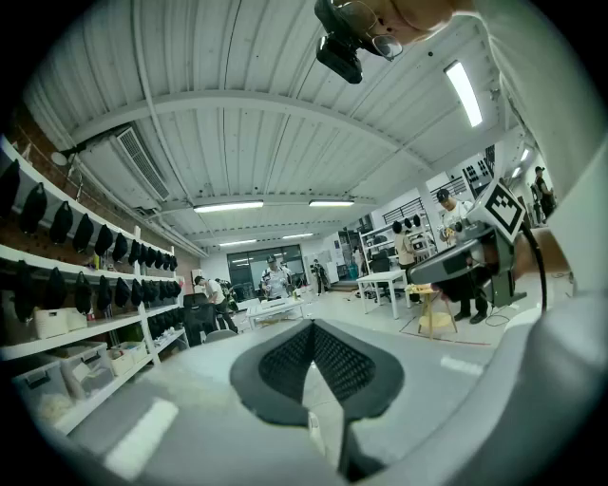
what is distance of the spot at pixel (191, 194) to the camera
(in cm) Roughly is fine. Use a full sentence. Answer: The camera sees the spot at pixel (191, 194) at a depth of 209 centimetres.
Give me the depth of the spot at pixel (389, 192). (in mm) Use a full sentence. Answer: The spot at pixel (389, 192) appears at a camera distance of 3564 millimetres.
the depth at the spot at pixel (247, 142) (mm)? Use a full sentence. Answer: The camera is separated from the spot at pixel (247, 142) by 1522 millimetres.
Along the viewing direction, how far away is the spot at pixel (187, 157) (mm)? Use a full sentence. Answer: Looking through the camera, the spot at pixel (187, 157) is about 1376 millimetres away.
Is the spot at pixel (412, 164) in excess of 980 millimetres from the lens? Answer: yep
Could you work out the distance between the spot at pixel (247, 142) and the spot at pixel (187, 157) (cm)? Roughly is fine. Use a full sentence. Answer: The Euclidean distance from the spot at pixel (247, 142) to the spot at pixel (187, 157) measures 83 centimetres.
